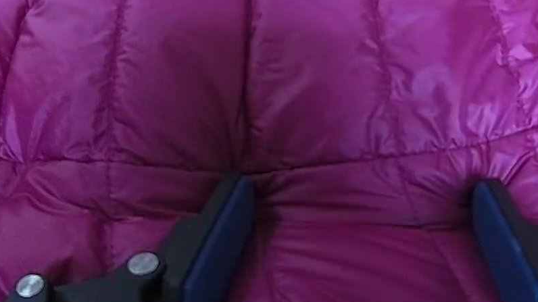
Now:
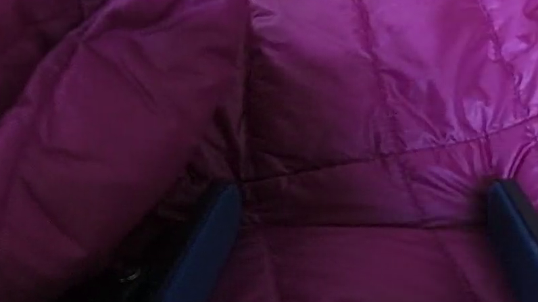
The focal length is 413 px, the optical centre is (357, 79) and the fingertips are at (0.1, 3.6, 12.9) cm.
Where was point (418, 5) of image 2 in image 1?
out of view
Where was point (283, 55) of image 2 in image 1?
[285, 34]
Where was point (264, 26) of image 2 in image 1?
out of view
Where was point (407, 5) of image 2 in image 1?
out of view
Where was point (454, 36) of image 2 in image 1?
[466, 35]
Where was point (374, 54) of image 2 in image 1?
[381, 44]
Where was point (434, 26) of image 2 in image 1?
[446, 21]
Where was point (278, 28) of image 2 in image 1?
[280, 1]
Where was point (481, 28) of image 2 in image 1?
[491, 30]
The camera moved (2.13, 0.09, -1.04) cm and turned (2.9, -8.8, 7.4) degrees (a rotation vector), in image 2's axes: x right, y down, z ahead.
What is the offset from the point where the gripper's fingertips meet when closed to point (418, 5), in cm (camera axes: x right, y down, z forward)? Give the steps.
In image 1: out of view, so can't triangulate
Depth ~ 14.8 cm
Right of the camera = (x - centre x) * depth / focal length = (418 - 357) * 14.8 / 413 = 2.2 cm
Down from the camera = (y - centre y) * depth / focal length = (5 - 79) * 14.8 / 413 = -2.7 cm
From the fingertips = (right, down, depth) - fingertips = (2.2, -2.7, 14.8) - (0.1, 3.6, 12.9) = (2.1, -6.3, 1.9) cm
Between the fingers? no
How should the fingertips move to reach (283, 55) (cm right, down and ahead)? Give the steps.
In image 1: (285, 34)
Lens distortion: small
Without the rotation = (285, 34) rotated by (-2.9, 8.8, -7.4) degrees = (345, 61)
Shift in x = 345 - 283 = 62 px
Pixels from centre = 345 - 357 = -12 px
Depth = (focal length * move right - pixels from centre * move ahead) / shift = (413 * 2.13 - (-12) * (-1.04)) / 62 = (879.69 - 12.48) / 62 = 867.21 / 62 = 14.0 cm
Right of the camera = (x - centre x) * depth / focal length = (283 - 357) * 14.0 / 413 = -2.5 cm
Down from the camera = (y - centre y) * depth / focal length = (55 - 79) * 14.0 / 413 = -0.8 cm
From the fingertips = (right, down, depth) - fingertips = (-2.5, -0.8, 14.0) - (0.1, 3.6, 12.9) = (-2.6, -4.4, 1.1) cm
Between the fingers? no
